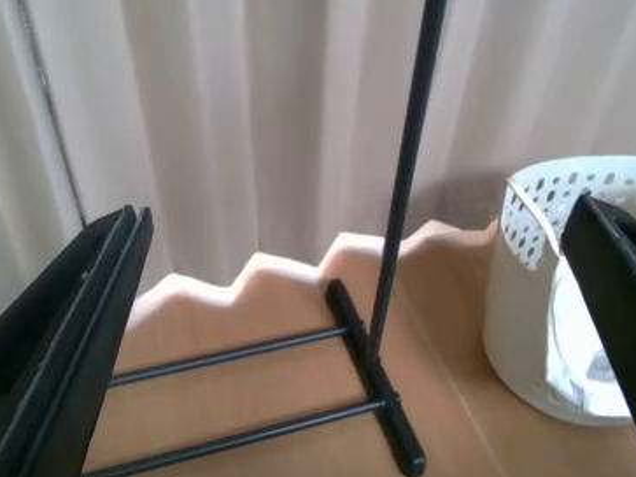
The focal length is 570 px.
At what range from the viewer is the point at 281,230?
1156 mm

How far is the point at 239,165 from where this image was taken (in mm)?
1011

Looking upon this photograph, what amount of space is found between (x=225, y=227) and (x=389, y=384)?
404mm

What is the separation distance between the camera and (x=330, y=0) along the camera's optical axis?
0.852m

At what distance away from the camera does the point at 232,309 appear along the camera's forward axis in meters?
1.133

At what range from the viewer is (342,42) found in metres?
0.931

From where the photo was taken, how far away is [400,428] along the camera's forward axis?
916mm

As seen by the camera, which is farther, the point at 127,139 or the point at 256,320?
the point at 256,320

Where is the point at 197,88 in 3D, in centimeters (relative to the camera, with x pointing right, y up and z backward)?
(-17.7, 22.0, -84.8)

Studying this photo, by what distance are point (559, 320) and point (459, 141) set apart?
511mm

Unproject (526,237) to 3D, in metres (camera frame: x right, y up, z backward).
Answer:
(0.307, 0.001, -0.849)

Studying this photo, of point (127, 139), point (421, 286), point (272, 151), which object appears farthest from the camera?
point (421, 286)

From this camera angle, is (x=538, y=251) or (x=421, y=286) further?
(x=421, y=286)

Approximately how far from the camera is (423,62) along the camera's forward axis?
630 mm

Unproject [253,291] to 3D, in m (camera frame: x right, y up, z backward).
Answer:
(-0.130, -0.108, -1.168)

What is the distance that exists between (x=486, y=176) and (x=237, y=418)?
0.700m

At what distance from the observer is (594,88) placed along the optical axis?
1.140 meters

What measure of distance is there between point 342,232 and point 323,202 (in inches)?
5.83

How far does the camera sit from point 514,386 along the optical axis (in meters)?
0.993

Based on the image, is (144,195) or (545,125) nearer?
(144,195)

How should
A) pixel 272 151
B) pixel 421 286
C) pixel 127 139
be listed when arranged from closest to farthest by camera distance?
pixel 127 139, pixel 272 151, pixel 421 286

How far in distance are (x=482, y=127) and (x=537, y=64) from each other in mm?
148

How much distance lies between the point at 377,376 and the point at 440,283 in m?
0.306
